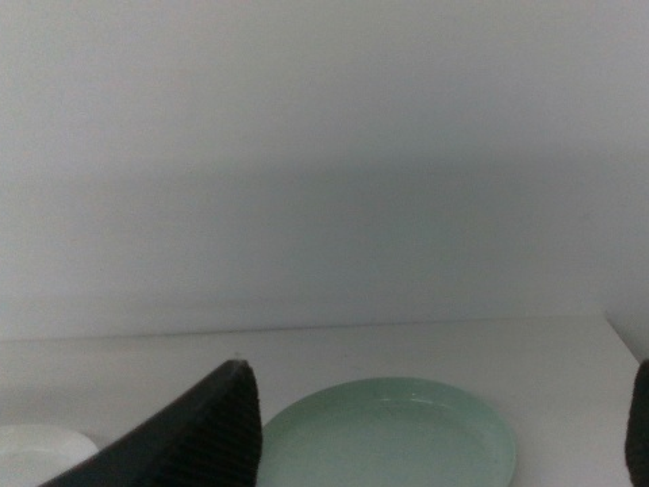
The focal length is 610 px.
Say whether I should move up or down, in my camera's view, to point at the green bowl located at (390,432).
down

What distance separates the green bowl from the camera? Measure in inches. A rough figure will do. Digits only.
19

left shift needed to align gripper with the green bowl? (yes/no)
Yes.

